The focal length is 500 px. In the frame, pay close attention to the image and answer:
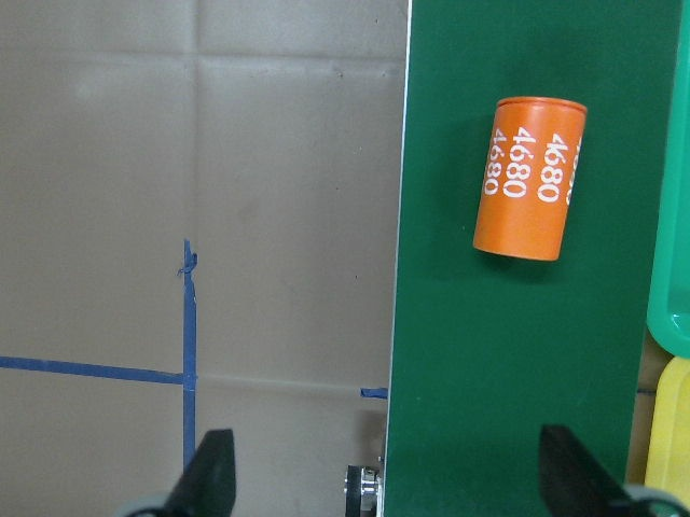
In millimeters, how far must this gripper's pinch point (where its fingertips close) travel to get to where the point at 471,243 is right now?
164

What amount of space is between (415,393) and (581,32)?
0.757 ft

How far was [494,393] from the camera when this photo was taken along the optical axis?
30.8 centimetres

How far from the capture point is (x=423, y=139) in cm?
29.1

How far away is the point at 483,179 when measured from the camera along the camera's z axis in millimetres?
291

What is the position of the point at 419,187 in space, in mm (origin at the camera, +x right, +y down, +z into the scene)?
(40, -40, 294)

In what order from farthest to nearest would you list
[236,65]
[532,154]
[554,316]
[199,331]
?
[199,331]
[236,65]
[554,316]
[532,154]

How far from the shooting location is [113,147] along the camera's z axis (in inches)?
15.07

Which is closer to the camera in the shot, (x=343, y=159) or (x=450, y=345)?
(x=450, y=345)

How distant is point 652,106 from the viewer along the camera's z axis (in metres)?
0.278

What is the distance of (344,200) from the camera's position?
1.223 ft

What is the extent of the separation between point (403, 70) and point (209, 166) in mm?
160

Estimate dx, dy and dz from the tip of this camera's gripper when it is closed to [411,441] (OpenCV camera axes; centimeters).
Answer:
(2.7, 5.8, 15.6)

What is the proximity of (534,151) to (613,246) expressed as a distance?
0.267 ft

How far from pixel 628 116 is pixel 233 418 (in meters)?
0.351

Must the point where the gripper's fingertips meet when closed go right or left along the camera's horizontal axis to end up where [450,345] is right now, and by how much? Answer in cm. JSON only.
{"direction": "right", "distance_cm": 5.0}

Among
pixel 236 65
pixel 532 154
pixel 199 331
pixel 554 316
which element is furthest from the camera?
pixel 199 331

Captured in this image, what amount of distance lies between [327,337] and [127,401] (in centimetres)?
17.6

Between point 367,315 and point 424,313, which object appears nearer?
point 424,313

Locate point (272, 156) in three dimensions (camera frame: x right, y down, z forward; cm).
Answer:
(-5.9, -7.4, 37.3)

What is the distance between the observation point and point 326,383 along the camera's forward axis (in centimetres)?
39.3

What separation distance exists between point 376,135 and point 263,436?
0.255 metres

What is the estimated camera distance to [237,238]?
38.4 centimetres

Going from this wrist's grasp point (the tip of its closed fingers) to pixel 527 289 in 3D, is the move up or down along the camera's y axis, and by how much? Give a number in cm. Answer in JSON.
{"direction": "up", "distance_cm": 4.0}

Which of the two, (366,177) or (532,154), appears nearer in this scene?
(532,154)

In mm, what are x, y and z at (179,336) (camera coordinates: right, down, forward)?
(-138, 65, 398)

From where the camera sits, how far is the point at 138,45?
371 millimetres
